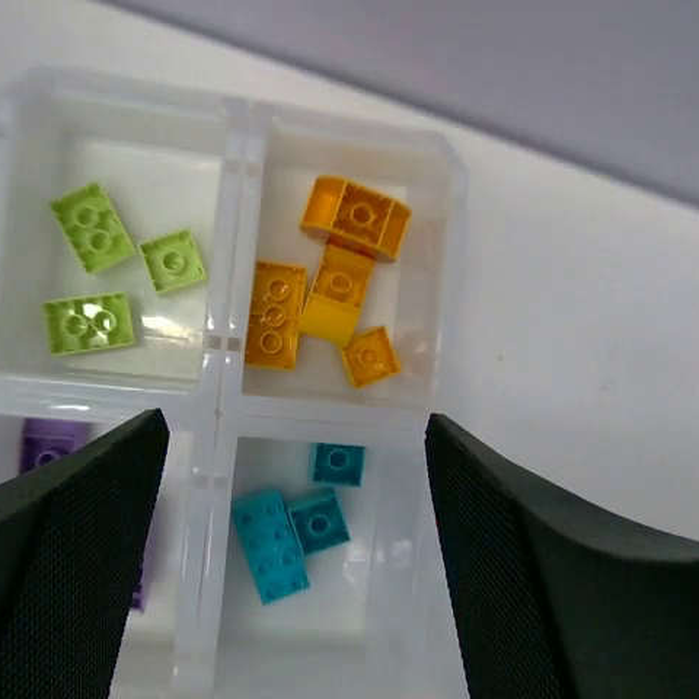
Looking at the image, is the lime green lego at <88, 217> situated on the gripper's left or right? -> Left for the lime green lego at <88, 217>.
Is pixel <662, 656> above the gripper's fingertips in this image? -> No.
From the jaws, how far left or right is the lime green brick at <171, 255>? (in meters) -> Something like 0.08 metres to the left.
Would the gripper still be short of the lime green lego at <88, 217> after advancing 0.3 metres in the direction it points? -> No.
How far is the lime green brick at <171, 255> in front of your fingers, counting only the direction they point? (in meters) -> 0.18 metres or so.
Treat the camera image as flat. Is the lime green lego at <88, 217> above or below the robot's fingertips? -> The lime green lego at <88, 217> appears above the robot's fingertips in the camera image.
